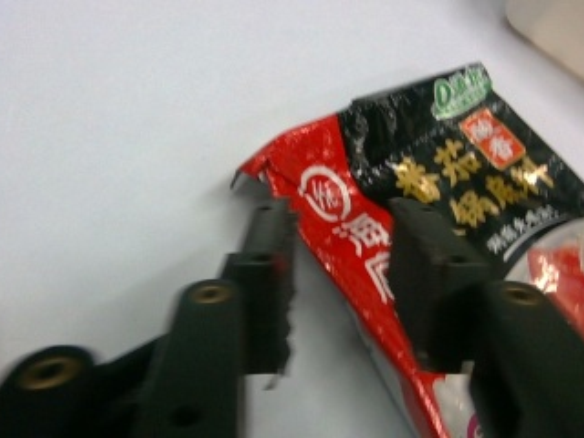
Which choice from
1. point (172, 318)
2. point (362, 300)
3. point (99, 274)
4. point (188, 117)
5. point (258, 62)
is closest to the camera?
point (172, 318)

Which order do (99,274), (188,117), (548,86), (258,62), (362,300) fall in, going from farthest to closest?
(548,86)
(258,62)
(188,117)
(99,274)
(362,300)

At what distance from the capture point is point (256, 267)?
77mm

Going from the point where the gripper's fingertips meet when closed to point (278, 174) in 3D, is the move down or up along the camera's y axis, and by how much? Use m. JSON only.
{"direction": "up", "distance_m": 0.026}

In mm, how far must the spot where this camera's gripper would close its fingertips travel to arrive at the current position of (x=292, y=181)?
55

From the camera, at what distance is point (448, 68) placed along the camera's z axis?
0.816ft

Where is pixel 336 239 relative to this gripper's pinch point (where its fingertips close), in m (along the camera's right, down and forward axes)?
(0.004, 0.001, 0.040)

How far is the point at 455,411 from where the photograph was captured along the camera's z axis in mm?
124

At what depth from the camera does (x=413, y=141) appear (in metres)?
0.187

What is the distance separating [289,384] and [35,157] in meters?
0.152

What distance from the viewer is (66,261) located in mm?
164

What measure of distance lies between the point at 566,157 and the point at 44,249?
27.3cm

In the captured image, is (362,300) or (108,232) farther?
(108,232)

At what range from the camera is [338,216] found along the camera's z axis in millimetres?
160

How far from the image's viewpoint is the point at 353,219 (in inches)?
6.27

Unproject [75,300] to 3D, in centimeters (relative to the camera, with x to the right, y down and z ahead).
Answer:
(-8.5, 3.2, 15.7)

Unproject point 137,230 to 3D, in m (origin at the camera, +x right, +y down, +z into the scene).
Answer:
(-0.067, 0.005, 0.174)

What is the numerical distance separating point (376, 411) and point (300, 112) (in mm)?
151

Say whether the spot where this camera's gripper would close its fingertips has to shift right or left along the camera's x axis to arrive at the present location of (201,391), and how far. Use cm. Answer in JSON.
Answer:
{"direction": "left", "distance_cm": 2.5}

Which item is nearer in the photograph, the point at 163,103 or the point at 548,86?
the point at 163,103

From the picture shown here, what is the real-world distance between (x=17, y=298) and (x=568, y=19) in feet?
1.070

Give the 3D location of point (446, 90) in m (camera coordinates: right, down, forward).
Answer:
(0.077, -0.064, 0.194)

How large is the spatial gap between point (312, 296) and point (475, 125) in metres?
0.117

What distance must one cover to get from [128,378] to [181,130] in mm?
157

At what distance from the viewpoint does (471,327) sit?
2.91 inches

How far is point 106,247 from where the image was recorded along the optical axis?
169mm

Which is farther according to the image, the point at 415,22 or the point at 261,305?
the point at 415,22
